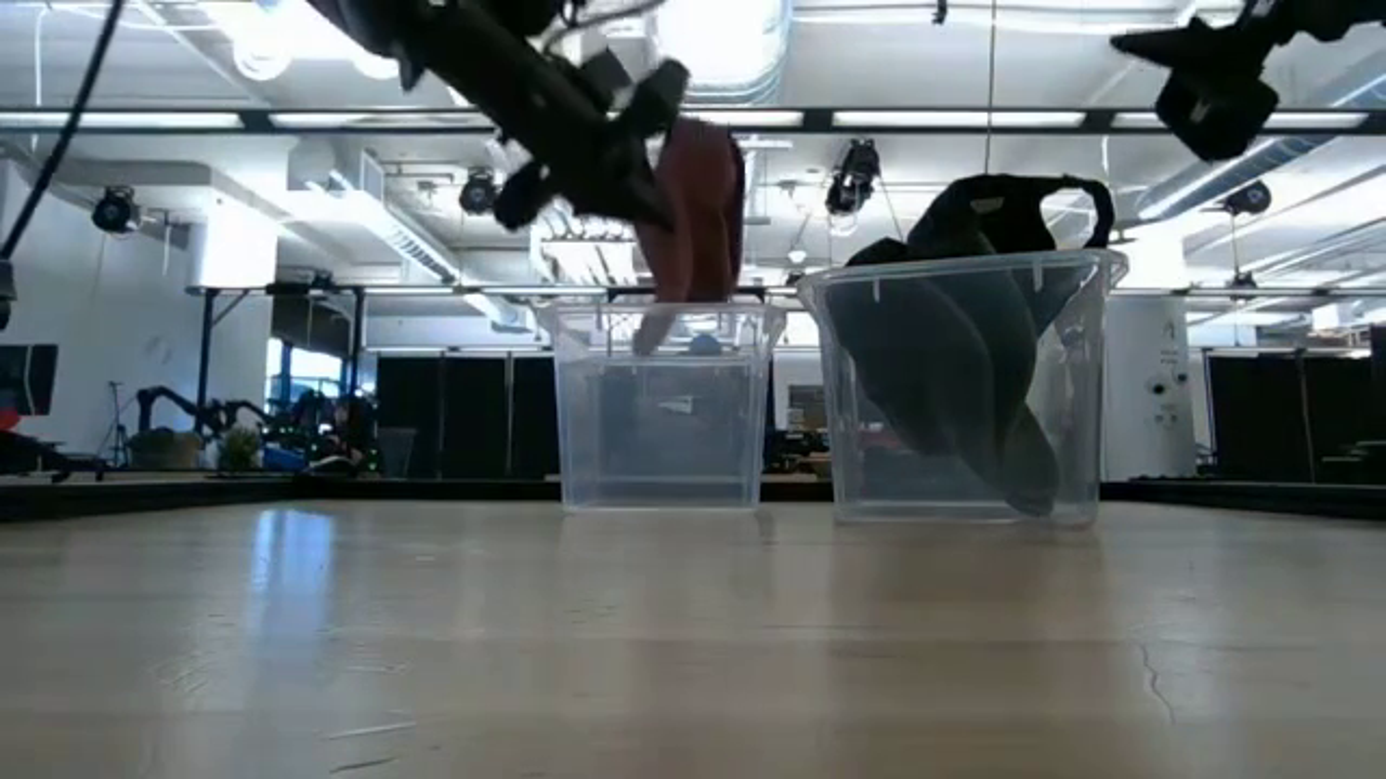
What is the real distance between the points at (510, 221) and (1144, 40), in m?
0.426
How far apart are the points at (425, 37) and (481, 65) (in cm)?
3.5
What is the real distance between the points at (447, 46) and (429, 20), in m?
0.020
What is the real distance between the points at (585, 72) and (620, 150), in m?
0.061
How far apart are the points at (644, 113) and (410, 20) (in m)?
0.172
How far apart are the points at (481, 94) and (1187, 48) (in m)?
0.406
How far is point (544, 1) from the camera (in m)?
0.471
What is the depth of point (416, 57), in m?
0.434
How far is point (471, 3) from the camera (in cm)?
44.9
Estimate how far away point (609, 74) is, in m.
0.524
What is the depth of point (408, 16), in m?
0.463
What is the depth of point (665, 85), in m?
0.450
